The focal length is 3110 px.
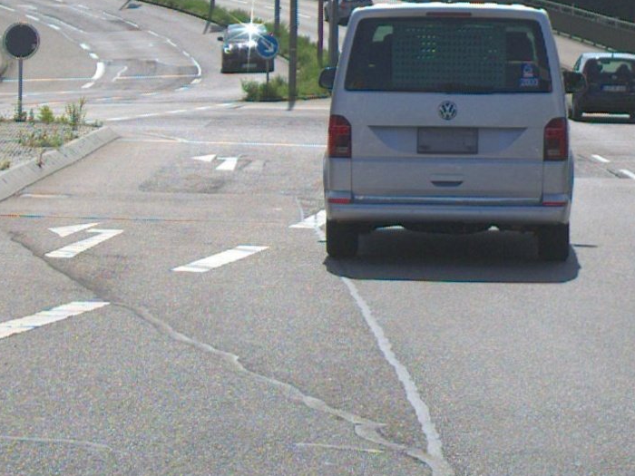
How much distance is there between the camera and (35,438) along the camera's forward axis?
12.3m

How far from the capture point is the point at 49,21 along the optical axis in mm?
56010

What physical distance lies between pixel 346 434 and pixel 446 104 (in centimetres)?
988

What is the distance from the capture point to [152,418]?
13.0 m

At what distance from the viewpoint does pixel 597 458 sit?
39.2 feet

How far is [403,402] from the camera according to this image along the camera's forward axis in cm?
1376

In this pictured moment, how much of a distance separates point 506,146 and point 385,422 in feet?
30.8

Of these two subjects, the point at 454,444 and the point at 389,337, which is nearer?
the point at 454,444

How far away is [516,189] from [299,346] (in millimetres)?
6083

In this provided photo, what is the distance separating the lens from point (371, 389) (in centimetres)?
1433

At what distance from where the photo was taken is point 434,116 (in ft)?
73.0

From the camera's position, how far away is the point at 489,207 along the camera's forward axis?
73.2ft

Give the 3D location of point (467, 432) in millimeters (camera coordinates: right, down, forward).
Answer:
(605, 780, 12610)

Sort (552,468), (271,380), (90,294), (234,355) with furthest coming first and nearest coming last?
(90,294), (234,355), (271,380), (552,468)

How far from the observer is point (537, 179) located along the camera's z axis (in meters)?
22.2

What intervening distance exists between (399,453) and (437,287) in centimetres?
865

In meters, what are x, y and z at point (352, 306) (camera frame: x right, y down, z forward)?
(0.21, 0.42, 19.10)

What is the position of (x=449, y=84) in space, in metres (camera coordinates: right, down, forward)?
(0.95, -1.10, 22.36)

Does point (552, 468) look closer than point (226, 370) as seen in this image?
Yes

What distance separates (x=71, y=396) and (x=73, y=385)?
17.1 inches

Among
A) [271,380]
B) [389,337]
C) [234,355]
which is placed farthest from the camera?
[389,337]

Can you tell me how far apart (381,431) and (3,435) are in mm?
1548
